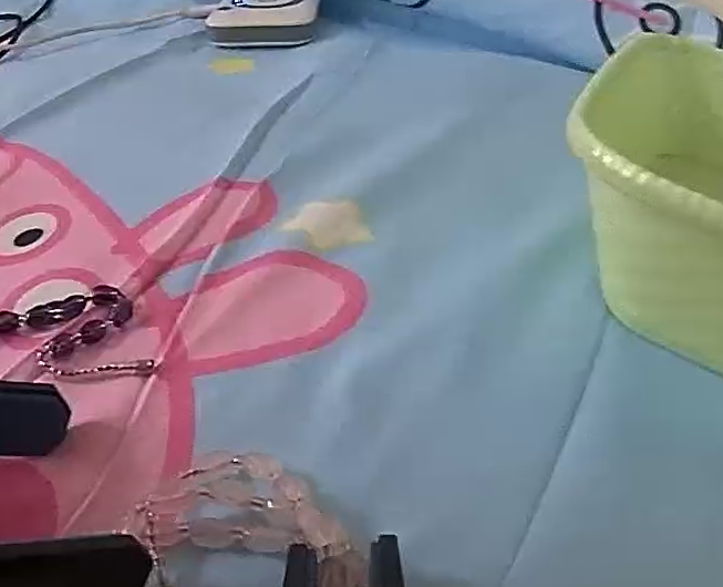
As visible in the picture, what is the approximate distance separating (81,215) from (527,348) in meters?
0.152

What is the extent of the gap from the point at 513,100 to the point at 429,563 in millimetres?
229

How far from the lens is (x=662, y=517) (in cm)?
13.6

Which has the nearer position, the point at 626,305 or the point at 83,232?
the point at 626,305

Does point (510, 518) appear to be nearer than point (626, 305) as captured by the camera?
Yes

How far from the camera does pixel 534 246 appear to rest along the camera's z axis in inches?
8.32

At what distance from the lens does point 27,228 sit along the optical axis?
21.5 centimetres

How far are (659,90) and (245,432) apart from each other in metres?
0.212

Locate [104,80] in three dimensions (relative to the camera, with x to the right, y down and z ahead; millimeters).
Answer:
(-127, -111, 315)

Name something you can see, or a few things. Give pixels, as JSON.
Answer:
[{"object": "pale pink bead strand", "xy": [243, 497]}]

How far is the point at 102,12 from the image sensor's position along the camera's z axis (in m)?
0.409

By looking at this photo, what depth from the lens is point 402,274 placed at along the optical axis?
0.646 ft

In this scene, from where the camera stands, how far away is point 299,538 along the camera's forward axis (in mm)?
129

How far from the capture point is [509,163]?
0.251m

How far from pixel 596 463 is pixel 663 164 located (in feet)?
0.542

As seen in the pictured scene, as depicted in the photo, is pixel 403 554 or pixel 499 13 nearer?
pixel 403 554

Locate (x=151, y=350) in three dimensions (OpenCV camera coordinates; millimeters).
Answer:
(-55, 14, 171)

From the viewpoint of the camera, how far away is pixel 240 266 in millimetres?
197
